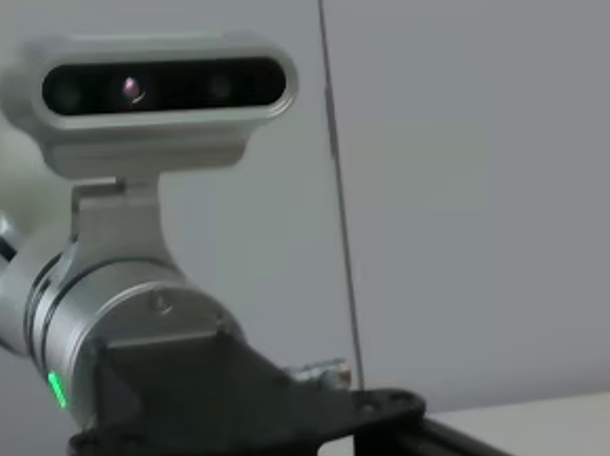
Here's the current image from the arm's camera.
### Depth of the point at (354, 297) from the viewer (centimetres)?
84.0

### Kindly provide the distance between the point at (247, 293) and the point at (354, 297). Give it in centimetres.
7.0

### Estimate the distance that separates the point at (491, 139) and the point at (554, 181). Give it in centimetres.
5.0

### The point at (491, 139) is how far from the camera (centimetres)?
82.9

### The point at (434, 278) is less than 39 centimetres from camera, true?
No

